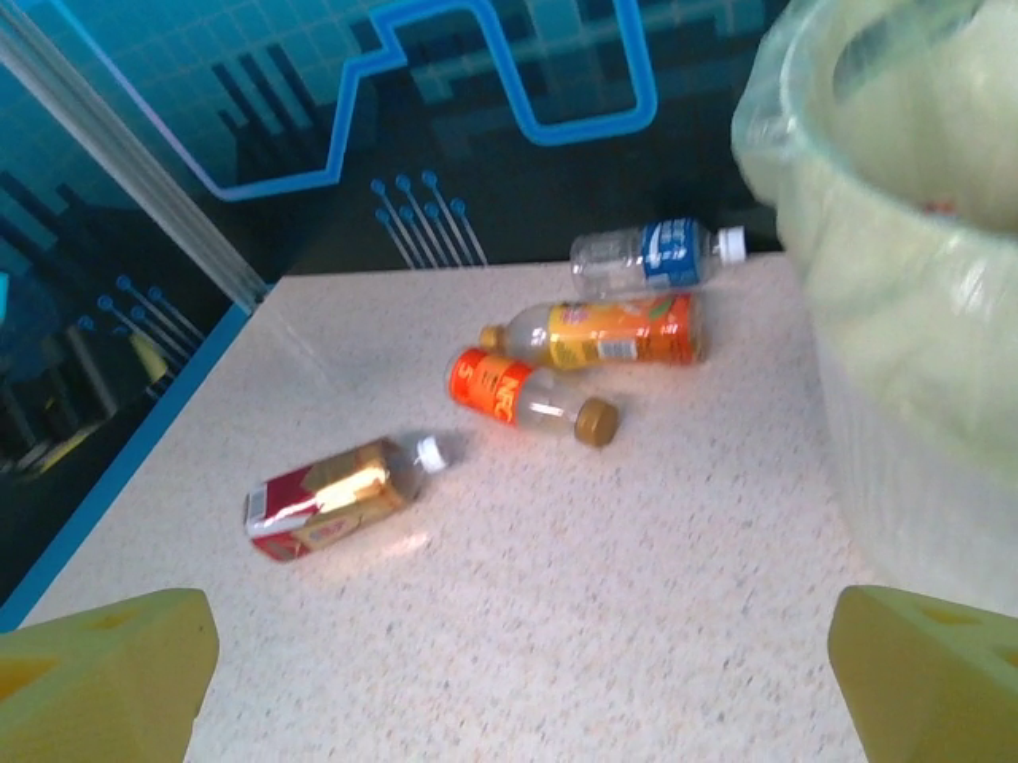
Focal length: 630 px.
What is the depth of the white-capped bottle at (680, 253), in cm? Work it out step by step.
Real size ~ 15.9 cm
Opposite edges: (573, 270), (745, 244)
Apparent size = sqrt((745 - 573)**2 + (270 - 244)**2) = 174 px
Depth = focal length * real size / apparent size = 630 * 15.9 / 174 = 57.6 cm
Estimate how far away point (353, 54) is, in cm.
58.6
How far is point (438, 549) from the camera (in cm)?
52.4
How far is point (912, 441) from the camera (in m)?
0.238
